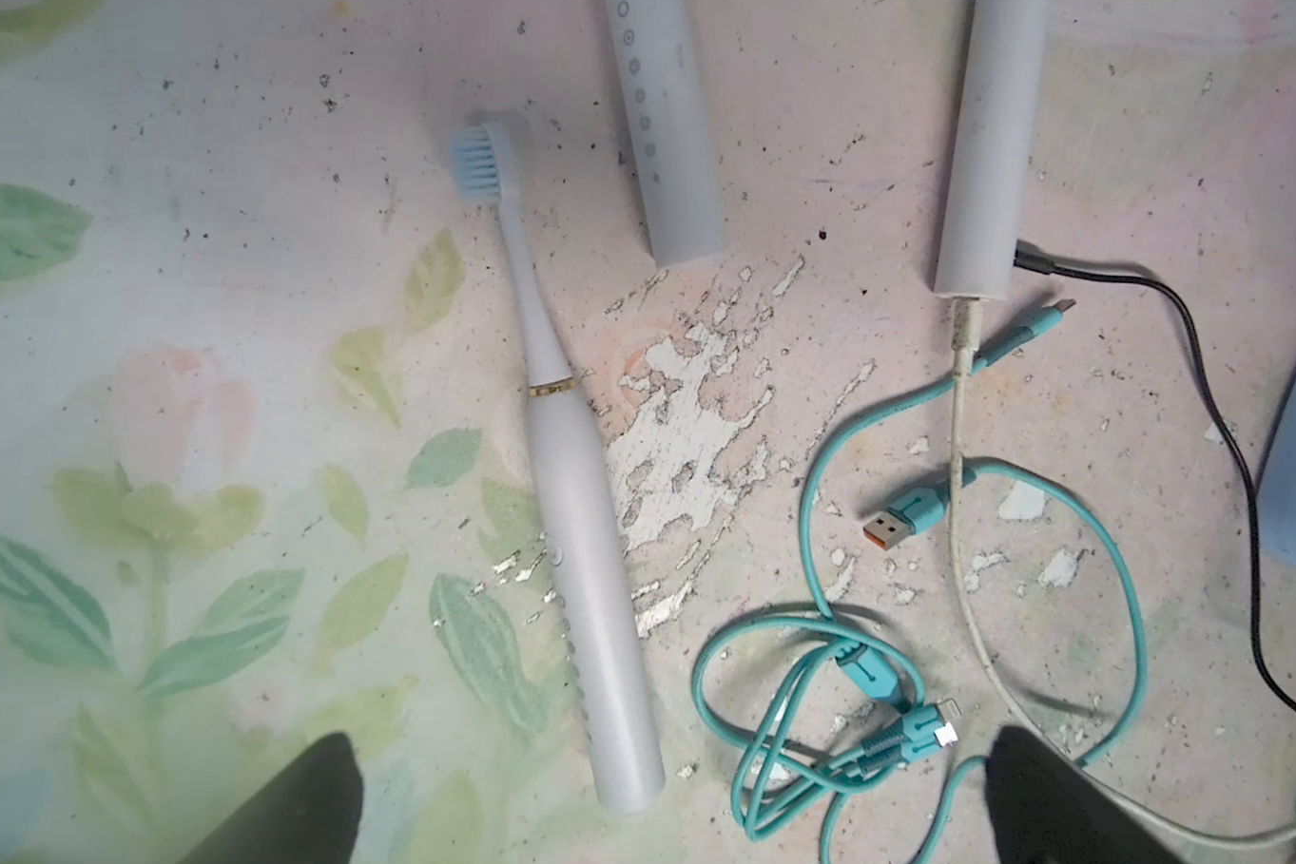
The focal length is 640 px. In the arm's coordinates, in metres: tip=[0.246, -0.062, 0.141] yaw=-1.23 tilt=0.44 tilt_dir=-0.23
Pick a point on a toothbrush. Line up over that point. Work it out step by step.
Toothbrush: at (579, 556)
Going straight down, the gripper lands at: (585, 512)
Gap right in the image ≈ -0.002 m
Gap up in the image ≈ -0.013 m
Image right, in the arm's axes = (cos(yaw), sin(yaw)) = (cos(-1.23), sin(-1.23)) = (0.334, -0.942)
Image up, in the arm's axes = (-sin(yaw), cos(yaw)) = (0.942, 0.334)
Move = gap right × image right + gap up × image up = -0.002 × (0.334, -0.942) + (-0.013) × (0.942, 0.334) = (-0.013, -0.002) m
Target = tip + move = (0.246, -0.062) + (-0.013, -0.002) = (0.233, -0.064) m
Length of the move = √((-0.013)² + (-0.002)²) = 0.013 m
Lined up before moving (within 0.02 m)? 0.013 < 0.02, so yes
